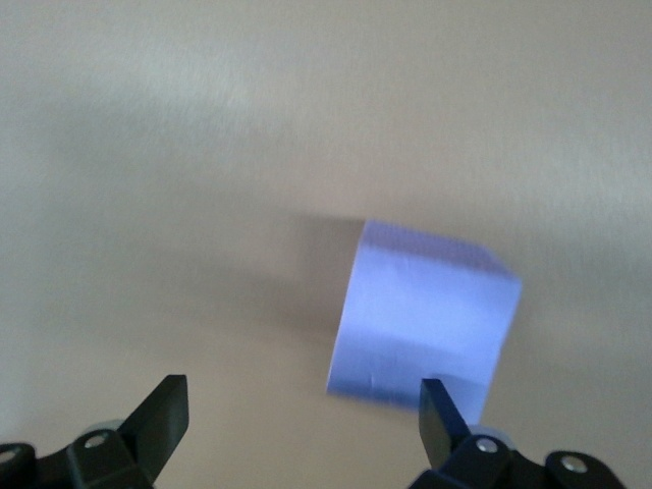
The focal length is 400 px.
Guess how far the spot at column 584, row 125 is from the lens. 17.4cm
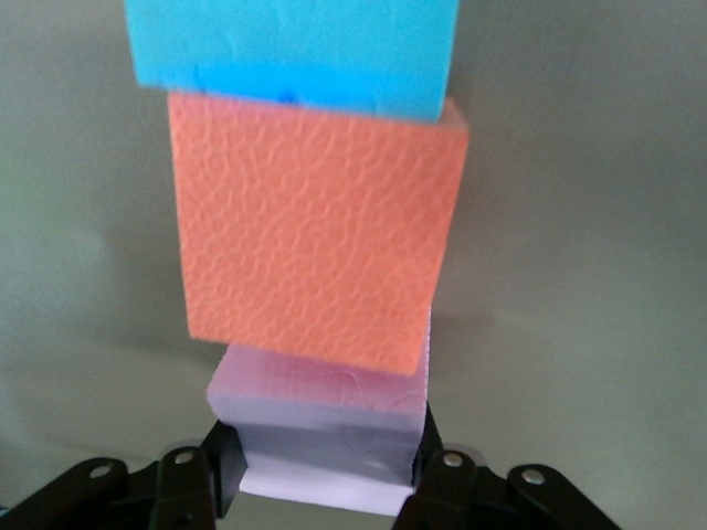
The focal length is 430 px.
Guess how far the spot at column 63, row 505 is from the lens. 9.8cm
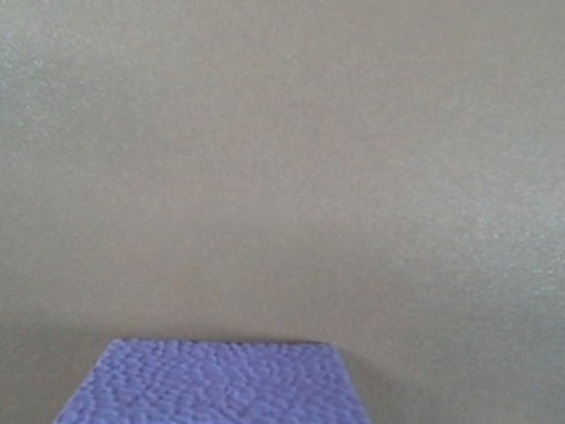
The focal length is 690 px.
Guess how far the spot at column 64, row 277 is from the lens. 17.8cm
